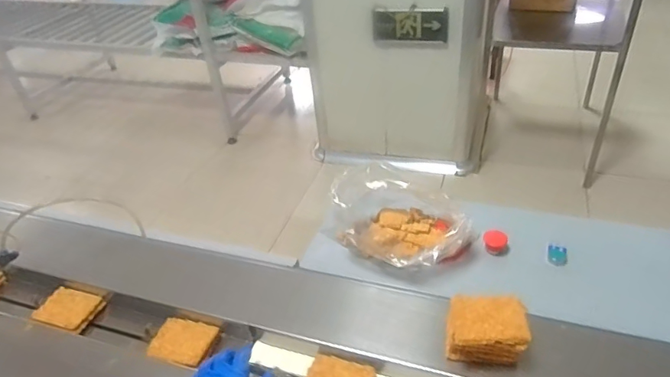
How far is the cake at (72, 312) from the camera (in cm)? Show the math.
Edge pixels: (30, 317), (106, 300)
Real span: about 12.9 cm
Apparent span = sqrt((106 - 30)^2 + (317 - 300)^2) = 78 px
Focal length: about 490 px
Distance = focal length * real span / apparent span = 490 * 12.9 / 78 = 81.0 cm
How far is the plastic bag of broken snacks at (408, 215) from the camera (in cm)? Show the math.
Edge pixels: (333, 180), (466, 247)
Real span: about 25.6 cm
Apparent span = sqrt((466 - 333)^2 + (247 - 180)^2) = 149 px
Distance = focal length * real span / apparent span = 490 * 25.6 / 149 = 84.2 cm
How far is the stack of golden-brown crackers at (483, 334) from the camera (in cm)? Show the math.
Edge pixels: (445, 334), (531, 334)
Real span: about 11.2 cm
Apparent span = 531 - 445 = 86 px
Distance = focal length * real span / apparent span = 490 * 11.2 / 86 = 63.8 cm
